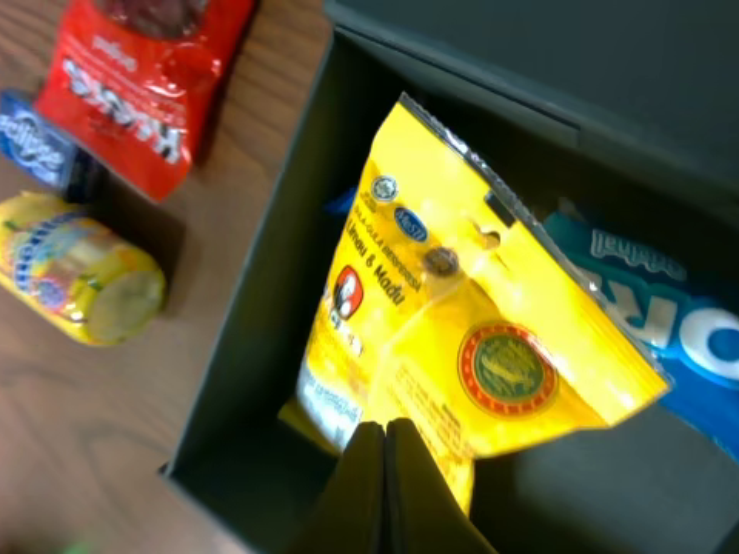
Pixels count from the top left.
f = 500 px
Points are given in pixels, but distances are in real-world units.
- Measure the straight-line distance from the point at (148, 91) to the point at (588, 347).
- About 0.233 m
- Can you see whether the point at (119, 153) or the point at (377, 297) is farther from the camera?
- The point at (119, 153)
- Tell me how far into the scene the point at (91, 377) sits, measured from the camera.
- About 0.332 m
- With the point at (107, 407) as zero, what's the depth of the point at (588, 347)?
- About -0.208 m
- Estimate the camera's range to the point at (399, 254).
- About 0.155 m
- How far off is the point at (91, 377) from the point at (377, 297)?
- About 0.260 m
